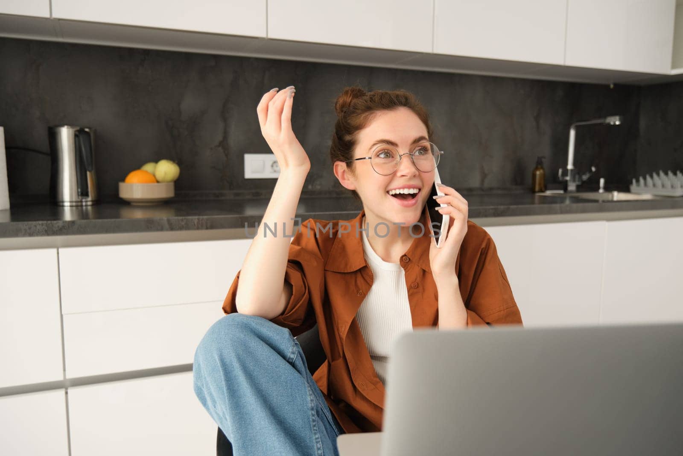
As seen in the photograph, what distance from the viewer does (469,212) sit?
190 cm

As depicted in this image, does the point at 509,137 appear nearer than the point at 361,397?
No

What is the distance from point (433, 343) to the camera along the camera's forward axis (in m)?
0.43

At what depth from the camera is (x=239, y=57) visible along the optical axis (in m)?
2.19

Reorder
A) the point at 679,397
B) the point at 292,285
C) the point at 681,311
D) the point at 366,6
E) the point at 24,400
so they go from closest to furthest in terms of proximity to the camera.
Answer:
1. the point at 679,397
2. the point at 292,285
3. the point at 24,400
4. the point at 366,6
5. the point at 681,311

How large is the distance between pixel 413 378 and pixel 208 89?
1942 mm

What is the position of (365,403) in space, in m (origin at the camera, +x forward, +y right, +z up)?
(1.07, 0.05, -0.35)

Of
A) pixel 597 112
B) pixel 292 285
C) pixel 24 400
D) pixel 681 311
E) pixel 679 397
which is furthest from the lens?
pixel 597 112

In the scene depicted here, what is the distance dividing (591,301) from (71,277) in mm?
1953

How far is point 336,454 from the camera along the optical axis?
36.4 inches

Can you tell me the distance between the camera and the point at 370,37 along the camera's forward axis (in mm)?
1998

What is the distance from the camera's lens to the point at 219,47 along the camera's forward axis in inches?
81.0

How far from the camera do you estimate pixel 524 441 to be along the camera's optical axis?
1.51 ft

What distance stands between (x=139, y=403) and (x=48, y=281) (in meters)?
0.44

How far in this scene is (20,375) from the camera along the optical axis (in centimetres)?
146

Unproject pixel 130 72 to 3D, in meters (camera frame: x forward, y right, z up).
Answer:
(2.04, -0.80, 0.59)

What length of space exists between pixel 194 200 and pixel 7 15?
0.87m

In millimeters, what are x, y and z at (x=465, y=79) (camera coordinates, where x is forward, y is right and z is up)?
(2629, 610, 728)

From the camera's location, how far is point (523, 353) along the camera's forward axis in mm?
437

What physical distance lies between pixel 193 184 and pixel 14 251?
33.2 inches

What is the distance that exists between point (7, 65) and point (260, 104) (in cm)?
140

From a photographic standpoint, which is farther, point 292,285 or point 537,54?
point 537,54

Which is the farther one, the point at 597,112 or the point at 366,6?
the point at 597,112
